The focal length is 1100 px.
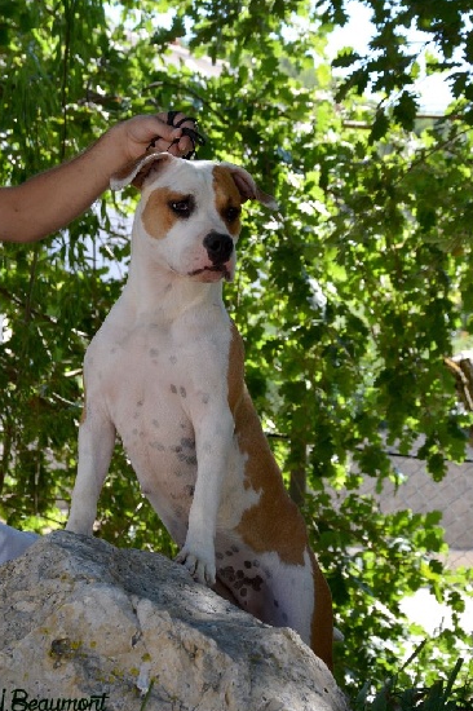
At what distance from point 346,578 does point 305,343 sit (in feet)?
3.99

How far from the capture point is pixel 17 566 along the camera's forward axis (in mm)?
2092

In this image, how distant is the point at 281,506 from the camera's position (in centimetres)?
299

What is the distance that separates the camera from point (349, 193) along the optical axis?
5034mm

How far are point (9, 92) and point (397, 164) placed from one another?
1.74 m

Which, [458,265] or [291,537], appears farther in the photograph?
[458,265]

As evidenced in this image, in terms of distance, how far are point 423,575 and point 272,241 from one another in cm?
197

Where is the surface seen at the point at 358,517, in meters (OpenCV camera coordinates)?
(0.65, 0.86, 5.81)

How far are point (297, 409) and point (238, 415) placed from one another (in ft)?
7.29

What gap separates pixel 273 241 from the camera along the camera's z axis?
5119 millimetres

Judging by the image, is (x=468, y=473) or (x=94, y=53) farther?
(x=468, y=473)

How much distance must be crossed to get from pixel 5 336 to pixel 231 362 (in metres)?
3.34

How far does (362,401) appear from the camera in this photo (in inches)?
211

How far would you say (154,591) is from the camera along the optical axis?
7.15 ft

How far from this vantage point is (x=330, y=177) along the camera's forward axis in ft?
17.8

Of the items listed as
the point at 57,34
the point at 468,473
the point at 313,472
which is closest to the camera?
the point at 57,34

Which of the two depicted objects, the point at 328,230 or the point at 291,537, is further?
the point at 328,230

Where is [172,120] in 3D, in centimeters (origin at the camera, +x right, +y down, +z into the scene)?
(-16, -60, 282)

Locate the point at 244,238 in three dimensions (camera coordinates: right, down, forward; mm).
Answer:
(40, -558, 5223)

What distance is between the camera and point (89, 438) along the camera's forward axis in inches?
109

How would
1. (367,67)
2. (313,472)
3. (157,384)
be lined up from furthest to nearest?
(313,472) → (367,67) → (157,384)

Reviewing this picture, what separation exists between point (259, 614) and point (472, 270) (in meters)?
2.49

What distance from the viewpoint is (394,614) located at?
18.6ft
